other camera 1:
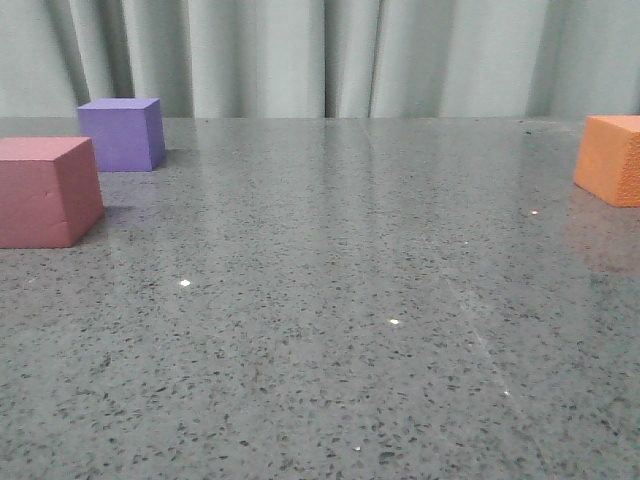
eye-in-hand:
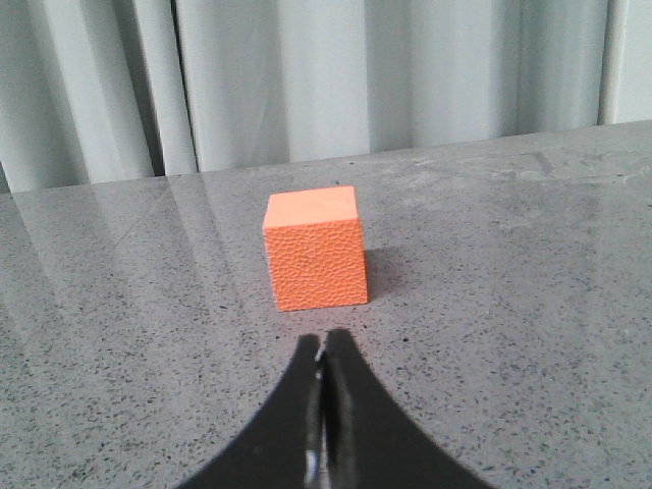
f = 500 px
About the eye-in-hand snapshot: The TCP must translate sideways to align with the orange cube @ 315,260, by 0.01 metres left.
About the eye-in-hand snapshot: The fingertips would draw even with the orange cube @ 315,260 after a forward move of 0.18 metres.
